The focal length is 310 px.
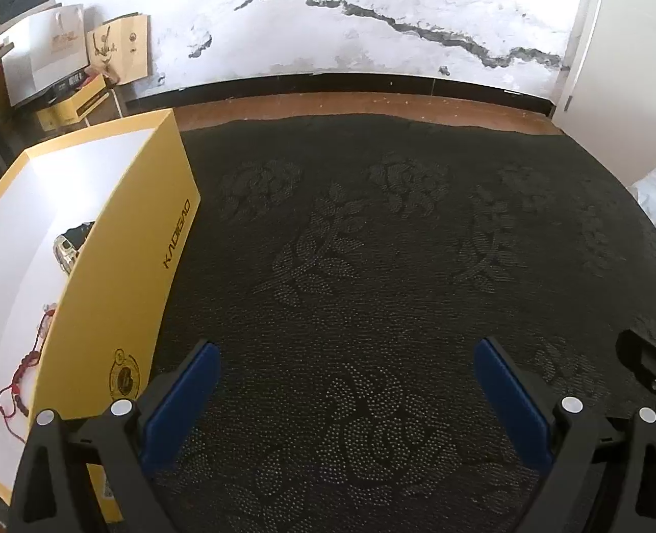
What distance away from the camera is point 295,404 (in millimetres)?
196

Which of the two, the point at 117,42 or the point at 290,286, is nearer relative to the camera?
the point at 290,286

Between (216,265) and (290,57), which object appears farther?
(290,57)

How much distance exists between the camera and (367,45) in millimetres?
1209

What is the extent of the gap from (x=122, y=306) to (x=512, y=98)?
1961mm

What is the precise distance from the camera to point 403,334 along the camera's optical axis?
224mm

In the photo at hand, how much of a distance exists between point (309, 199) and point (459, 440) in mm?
250

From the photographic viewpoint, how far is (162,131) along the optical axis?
209 millimetres

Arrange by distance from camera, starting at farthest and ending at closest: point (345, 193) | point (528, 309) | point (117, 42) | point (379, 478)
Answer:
1. point (117, 42)
2. point (345, 193)
3. point (528, 309)
4. point (379, 478)

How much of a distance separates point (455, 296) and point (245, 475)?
0.682 feet

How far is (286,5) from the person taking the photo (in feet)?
3.372

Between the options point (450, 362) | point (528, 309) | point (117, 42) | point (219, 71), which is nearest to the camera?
point (450, 362)

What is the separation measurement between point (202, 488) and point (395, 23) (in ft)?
5.389

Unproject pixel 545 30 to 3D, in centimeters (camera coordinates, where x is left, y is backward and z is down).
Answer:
(-115.2, -100.2, -125.5)

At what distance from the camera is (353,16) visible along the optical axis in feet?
3.569

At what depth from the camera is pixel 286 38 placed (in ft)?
3.824

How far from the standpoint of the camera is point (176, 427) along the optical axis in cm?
7.7

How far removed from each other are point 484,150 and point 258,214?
0.310 m

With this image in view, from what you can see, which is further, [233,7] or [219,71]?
[219,71]

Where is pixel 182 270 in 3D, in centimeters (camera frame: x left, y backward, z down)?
(12.9, -25.8, 0.5)

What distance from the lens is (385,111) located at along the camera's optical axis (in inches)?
51.01

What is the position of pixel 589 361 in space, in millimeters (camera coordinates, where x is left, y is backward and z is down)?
(-231, -196, 89)

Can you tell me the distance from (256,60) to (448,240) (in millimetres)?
1446
